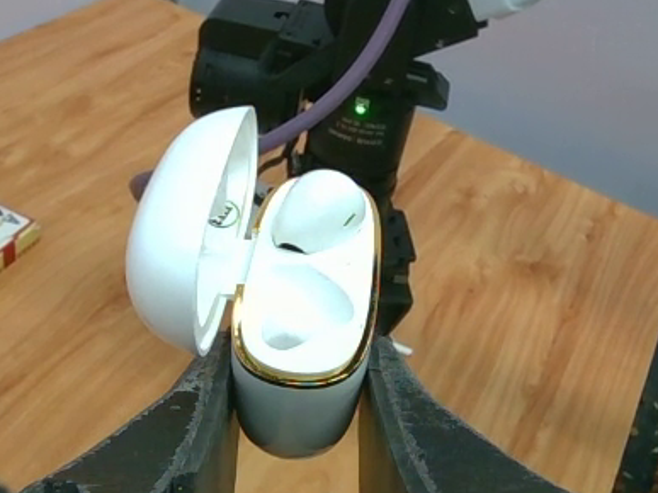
From the camera, how far is the white charging case? Measure in centimetres. No need to be exact. Number only.
12

In this image, is the earbud at (318, 221) narrower than 2.6cm?
yes

distance camera the earbud at (318, 221)
Measure in centimetres. No need to be exact. Number only.
13

